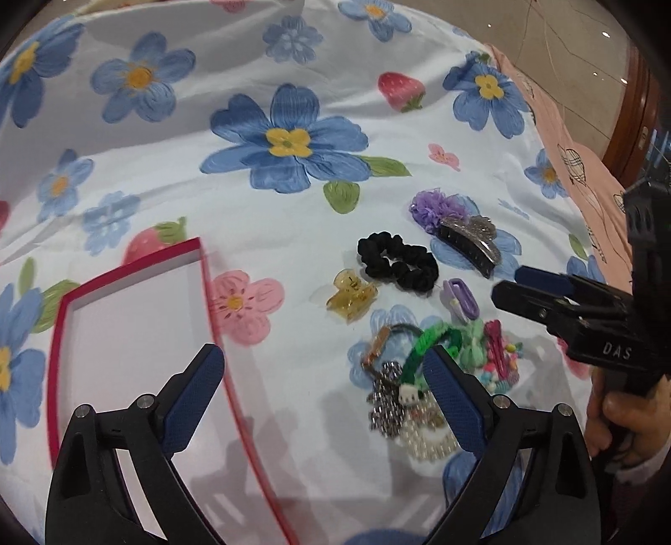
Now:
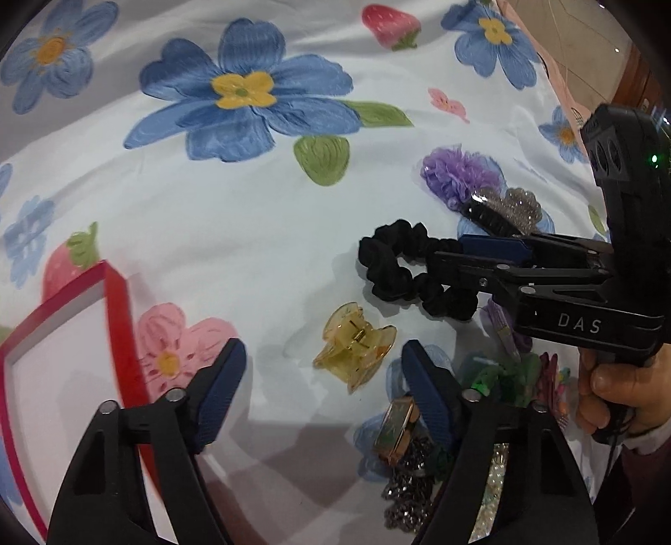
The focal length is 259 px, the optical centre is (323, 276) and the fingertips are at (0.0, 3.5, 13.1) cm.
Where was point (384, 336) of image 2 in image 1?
[368, 288]
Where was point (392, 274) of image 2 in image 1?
[376, 259]
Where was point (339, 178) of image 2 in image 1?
[351, 209]
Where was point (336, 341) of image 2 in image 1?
[341, 288]
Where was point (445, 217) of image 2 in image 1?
[422, 236]
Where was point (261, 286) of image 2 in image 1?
[299, 263]
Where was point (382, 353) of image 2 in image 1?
[367, 299]
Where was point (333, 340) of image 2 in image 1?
[339, 287]
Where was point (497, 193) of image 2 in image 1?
[460, 220]
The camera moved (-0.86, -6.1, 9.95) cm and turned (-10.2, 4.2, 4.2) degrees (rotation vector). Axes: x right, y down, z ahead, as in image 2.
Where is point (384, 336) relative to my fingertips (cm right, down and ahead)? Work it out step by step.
Same point in image 1: (368, 288)
Lens distortion: small
Corrected for the turn = (368, 288) rotated by (10.2, -4.2, -4.2) degrees = (348, 239)
Disparity in y = 239 − 336 = -97 px
Pixels from centre = 239 − 276 = -37 px
Depth = (focal length × move down − pixels from centre × move ahead) / disparity = (259 × (-6.1) − (-37) × 9.95) / (-97) = (-1579.9 − (-368.15)) / (-97) = -1211.75 / (-97) = 12.5 cm
Right of the camera ≈ 3.1 cm
Down from the camera ≈ 3.0 cm
Offset = (right, down, depth) − fingertips = (3.1, 3.0, 12.5) − (0.0, 3.5, 13.1) = (3.1, -0.5, -0.6) cm
Between the fingers? maybe
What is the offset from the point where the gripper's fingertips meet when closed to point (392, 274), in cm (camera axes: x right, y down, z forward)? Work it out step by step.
Same point in image 1: (376, 259)
Lens distortion: small
Corrected for the turn = (376, 259) rotated by (10.2, -4.2, -4.2) degrees = (355, 209)
Disparity in y = 209 − 274 = -65 px
Pixels from centre = 209 − 276 = -67 px
Depth = (focal length × move down − pixels from centre × move ahead) / disparity = (259 × (-6.1) − (-67) × 9.95) / (-65) = (-1579.9 − (-666.65)) / (-65) = -913.25 / (-65) = 14.1 cm
Right of the camera = (x − centre x) × depth / focal length = (392 − 323) × 14.1 / 259 = 3.8 cm
Down from the camera = (y − centre y) × depth / focal length = (274 − 276) × 14.1 / 259 = -0.1 cm
Offset = (right, down, depth) − fingertips = (3.8, -0.1, 14.1) − (0.0, 3.5, 13.1) = (3.8, -3.6, 1.0) cm
Between the fingers? no
